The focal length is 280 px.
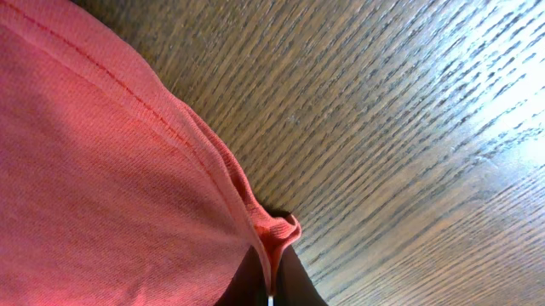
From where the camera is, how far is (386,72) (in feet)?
0.226

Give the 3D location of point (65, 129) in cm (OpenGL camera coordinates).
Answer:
(-5.8, 0.6, -7.8)

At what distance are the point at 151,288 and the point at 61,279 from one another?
0.036 meters

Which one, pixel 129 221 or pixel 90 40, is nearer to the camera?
pixel 90 40

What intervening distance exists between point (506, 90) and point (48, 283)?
6.70 inches

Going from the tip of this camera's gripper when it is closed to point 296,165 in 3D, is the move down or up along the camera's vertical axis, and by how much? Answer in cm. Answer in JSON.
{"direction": "up", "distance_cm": 3.1}

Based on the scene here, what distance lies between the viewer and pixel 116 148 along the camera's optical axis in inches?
3.16

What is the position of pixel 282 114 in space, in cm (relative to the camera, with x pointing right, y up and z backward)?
(0.3, 1.0, -7.5)

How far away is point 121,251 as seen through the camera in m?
0.101

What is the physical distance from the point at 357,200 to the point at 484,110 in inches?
1.65

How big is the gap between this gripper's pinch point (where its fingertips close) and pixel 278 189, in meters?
0.025

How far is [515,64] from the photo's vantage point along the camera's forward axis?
0.067 m

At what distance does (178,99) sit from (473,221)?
9.9 centimetres

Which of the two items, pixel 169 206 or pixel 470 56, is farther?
pixel 169 206

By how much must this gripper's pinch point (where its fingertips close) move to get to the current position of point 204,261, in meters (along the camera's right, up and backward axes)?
(-0.024, -0.005, -0.006)

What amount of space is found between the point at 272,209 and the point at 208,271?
3.8 cm

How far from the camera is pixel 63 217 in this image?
0.094m

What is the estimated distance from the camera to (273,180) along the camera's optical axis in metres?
0.084

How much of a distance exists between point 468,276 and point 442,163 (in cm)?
5.2

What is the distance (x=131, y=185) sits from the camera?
0.086m

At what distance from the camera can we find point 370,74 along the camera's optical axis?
0.228 ft

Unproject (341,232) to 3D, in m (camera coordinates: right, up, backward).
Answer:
(0.024, -0.027, -0.093)

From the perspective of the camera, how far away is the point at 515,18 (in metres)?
0.062

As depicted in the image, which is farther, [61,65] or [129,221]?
[129,221]

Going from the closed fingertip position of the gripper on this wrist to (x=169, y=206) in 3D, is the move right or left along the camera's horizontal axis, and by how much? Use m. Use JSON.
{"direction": "left", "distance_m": 0.032}
